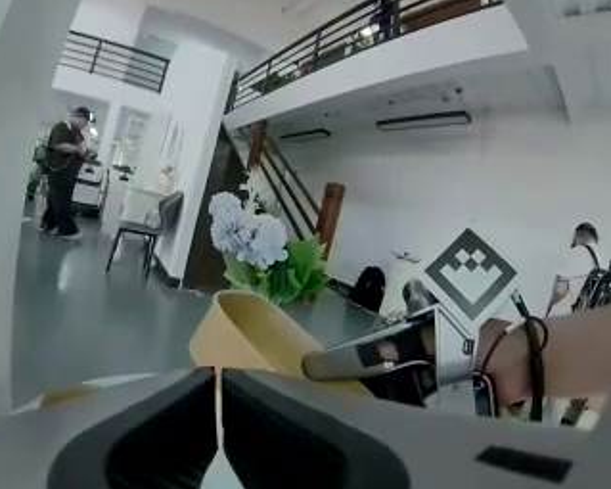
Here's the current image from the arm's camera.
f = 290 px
Question: Could you estimate how far the spot at (205,348) is from the camera in meters? Format: JSON
Answer: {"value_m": 0.19}

Question: What depth would a depth sensor at the camera report for the spot at (100,22) in meters? Format: JSON
Answer: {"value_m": 3.15}

Question: The spot at (127,259) is how far from the camera in meters? Format: JSON
Answer: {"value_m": 2.37}

Question: Can you tell how far the spot at (87,288) is from the camera in meters? Format: JSON
Answer: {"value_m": 1.59}

Question: What's the depth of the spot at (117,357) in this frame in meters? Format: JSON
Answer: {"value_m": 1.12}

Question: Ranking the spot at (85,430) and the spot at (196,91) by distance from the camera, which comes out farther? Format: JSON
Answer: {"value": "spot at (196,91)"}

